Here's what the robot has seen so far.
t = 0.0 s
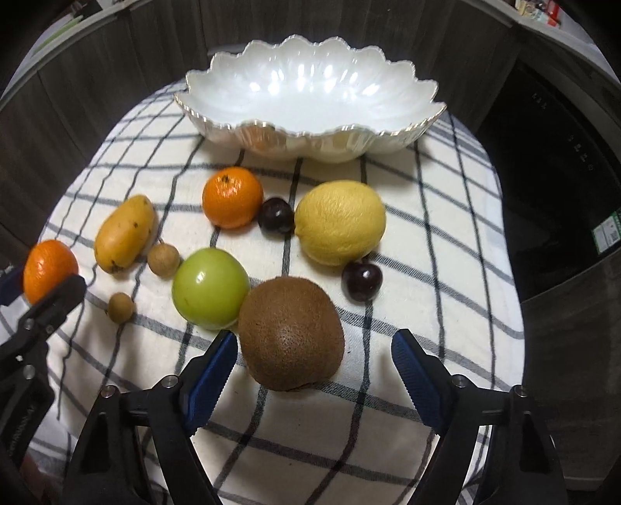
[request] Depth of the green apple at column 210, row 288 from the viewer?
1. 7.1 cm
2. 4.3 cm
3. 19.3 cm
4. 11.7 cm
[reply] 4
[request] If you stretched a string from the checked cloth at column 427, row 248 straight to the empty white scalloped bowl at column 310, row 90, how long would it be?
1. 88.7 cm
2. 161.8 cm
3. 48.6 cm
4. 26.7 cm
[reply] 4
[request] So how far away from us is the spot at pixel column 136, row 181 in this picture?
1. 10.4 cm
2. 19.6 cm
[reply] 2
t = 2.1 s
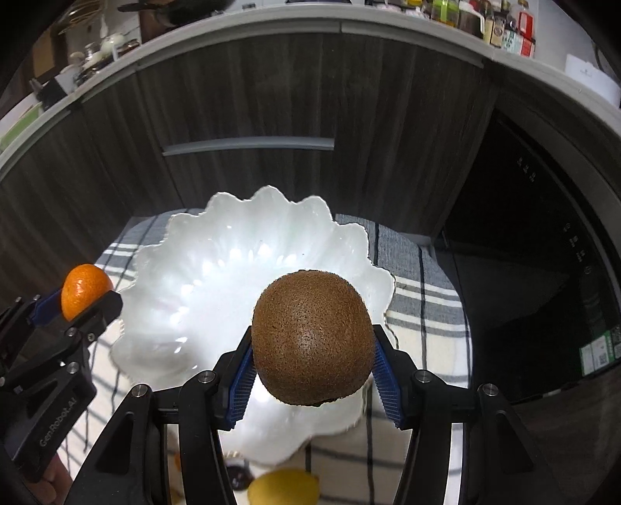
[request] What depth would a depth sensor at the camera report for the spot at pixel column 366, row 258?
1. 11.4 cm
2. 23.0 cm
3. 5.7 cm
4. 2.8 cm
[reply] 2
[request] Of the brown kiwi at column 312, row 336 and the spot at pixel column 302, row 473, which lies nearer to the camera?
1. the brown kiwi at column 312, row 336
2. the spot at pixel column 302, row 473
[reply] 1
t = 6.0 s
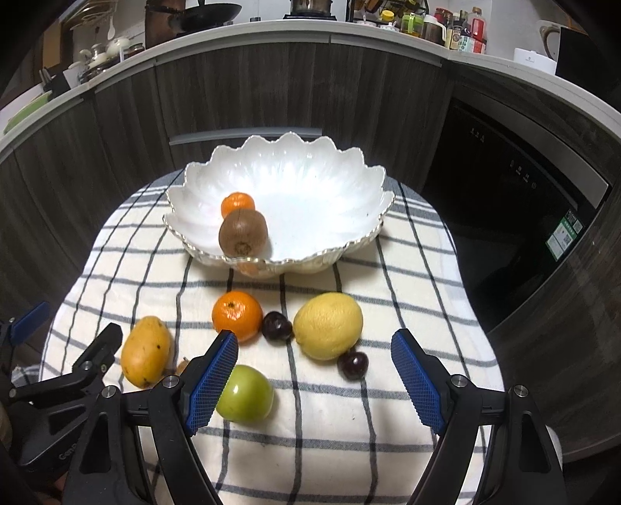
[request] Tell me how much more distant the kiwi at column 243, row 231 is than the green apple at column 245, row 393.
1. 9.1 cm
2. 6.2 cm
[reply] 1
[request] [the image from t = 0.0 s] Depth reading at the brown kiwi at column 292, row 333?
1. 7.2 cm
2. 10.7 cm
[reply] 2
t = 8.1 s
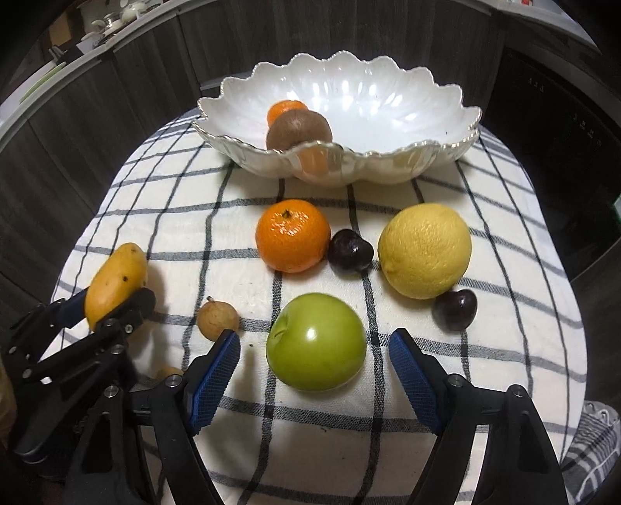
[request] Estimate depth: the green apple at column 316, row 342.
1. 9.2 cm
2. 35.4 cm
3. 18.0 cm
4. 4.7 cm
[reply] 1
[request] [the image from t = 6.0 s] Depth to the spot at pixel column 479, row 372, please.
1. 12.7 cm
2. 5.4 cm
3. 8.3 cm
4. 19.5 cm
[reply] 4
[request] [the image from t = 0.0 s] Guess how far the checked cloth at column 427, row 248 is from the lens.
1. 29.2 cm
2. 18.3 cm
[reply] 2
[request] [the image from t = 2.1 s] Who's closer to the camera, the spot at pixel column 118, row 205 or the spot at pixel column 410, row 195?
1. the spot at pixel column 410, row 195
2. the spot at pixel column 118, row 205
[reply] 1
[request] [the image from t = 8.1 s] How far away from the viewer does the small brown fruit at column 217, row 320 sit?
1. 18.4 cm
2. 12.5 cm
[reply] 2
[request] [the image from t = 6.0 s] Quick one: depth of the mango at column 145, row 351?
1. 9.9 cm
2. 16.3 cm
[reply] 2
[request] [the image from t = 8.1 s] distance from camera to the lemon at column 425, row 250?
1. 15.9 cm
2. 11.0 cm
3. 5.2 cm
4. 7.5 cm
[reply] 2
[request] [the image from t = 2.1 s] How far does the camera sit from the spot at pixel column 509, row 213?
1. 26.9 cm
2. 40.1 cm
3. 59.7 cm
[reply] 2
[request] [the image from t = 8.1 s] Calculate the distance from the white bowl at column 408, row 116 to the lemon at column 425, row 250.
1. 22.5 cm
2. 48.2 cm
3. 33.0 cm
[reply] 1
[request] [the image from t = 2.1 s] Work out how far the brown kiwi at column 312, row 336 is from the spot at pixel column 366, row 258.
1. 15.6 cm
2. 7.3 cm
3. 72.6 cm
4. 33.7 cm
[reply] 1
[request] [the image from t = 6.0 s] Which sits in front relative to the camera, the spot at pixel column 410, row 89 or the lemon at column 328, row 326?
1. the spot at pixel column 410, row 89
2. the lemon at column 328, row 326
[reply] 2
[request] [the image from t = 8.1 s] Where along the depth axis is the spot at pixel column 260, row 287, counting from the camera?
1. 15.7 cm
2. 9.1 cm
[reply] 1
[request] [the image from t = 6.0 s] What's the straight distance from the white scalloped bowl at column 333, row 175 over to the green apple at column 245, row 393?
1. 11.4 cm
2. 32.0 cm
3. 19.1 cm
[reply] 2
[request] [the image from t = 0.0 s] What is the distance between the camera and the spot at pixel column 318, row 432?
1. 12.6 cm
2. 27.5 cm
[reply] 1
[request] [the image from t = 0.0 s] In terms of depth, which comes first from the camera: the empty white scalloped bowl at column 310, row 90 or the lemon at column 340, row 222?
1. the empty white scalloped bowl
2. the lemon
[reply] 2
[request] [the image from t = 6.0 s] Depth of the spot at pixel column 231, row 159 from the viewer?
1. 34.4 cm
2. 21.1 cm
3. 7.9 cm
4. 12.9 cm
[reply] 1
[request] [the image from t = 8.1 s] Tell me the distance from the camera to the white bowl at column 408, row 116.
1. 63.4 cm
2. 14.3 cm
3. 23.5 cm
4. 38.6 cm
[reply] 3
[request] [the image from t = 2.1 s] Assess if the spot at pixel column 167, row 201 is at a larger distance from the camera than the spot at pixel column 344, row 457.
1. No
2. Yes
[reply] 2
